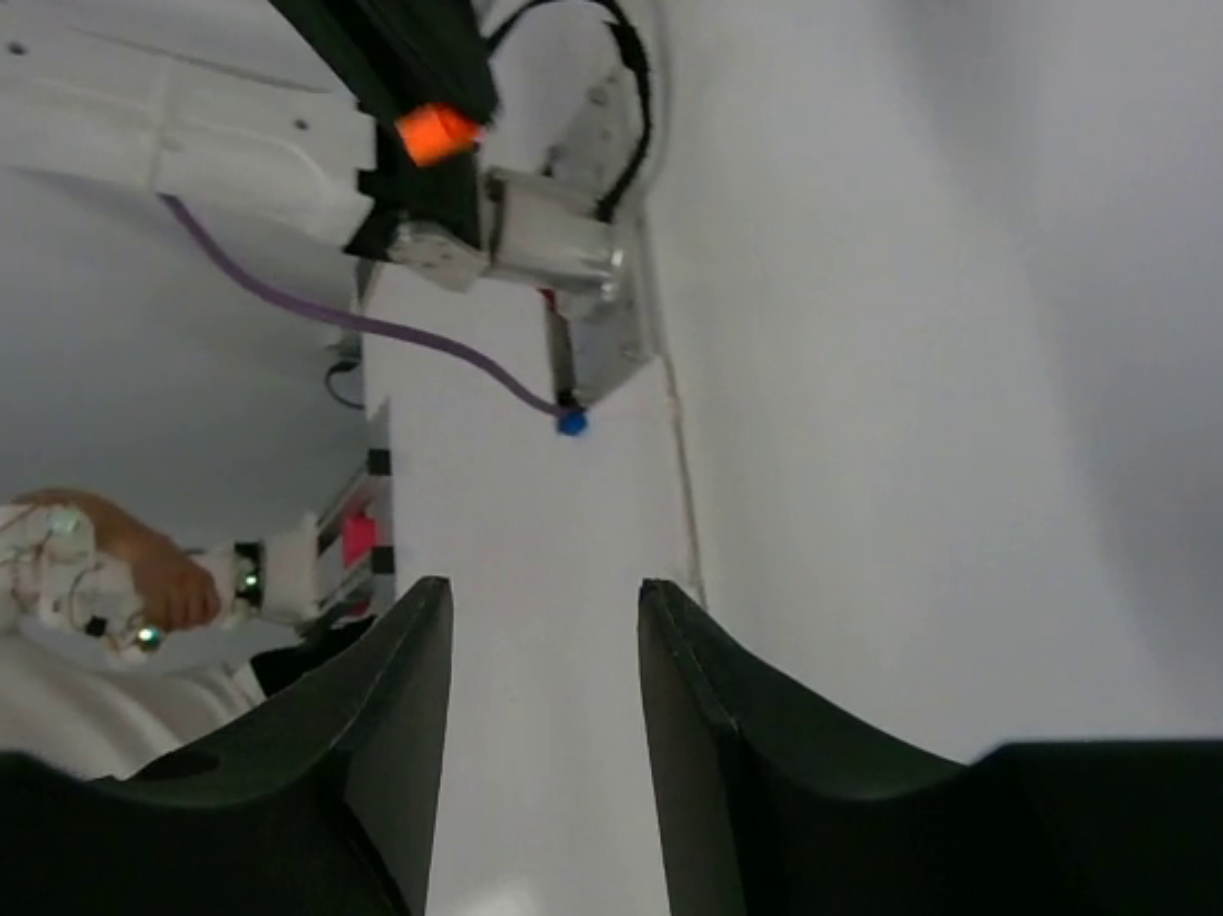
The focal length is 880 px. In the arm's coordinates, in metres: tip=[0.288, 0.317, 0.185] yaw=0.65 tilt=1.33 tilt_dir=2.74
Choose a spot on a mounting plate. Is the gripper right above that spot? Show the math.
Mounting plate: at (601, 345)
Spot straight below the gripper: (1201, 589)
Offset right in the image ~ -0.310 m
Offset up in the image ~ 0.149 m
Image right, in the arm's axes = (cos(yaw), sin(yaw)) = (cos(0.65), sin(0.65)) = (0.796, 0.605)
Image up, in the arm's axes = (-sin(yaw), cos(yaw)) = (-0.605, 0.796)
Move = offset right * image right + offset up * image up = -0.310 * (0.796, 0.605) + 0.149 * (-0.605, 0.796) = (-0.337, -0.069) m
New position = tip + move = (0.288, 0.317) + (-0.337, -0.069) = (-0.049, 0.248) m
Length of the move = sqrt((-0.337)**2 + (-0.069)**2) = 0.344 m
Lined up (within 0.02 m)? 0.344 >= 0.02, so no
